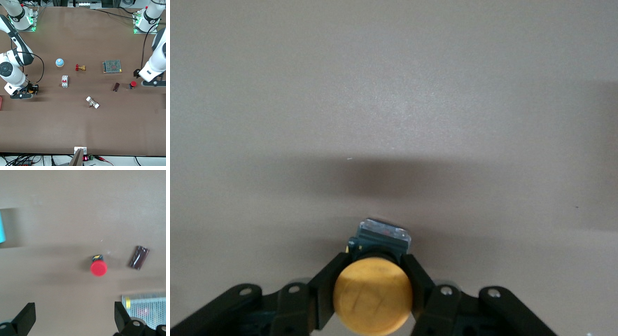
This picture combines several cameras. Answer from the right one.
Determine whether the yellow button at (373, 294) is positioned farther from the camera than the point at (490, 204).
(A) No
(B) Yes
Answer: A
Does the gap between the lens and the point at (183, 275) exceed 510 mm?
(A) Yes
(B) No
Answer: B
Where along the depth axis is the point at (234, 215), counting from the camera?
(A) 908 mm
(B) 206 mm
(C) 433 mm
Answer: B
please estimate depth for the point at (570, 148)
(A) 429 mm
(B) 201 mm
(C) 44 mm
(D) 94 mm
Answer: B
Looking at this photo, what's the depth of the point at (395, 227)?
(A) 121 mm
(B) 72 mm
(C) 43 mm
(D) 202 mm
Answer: D
